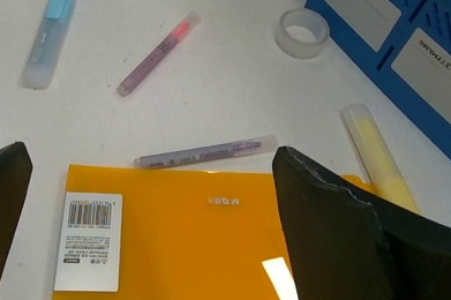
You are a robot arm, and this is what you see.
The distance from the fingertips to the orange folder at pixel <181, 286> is 7.7in.
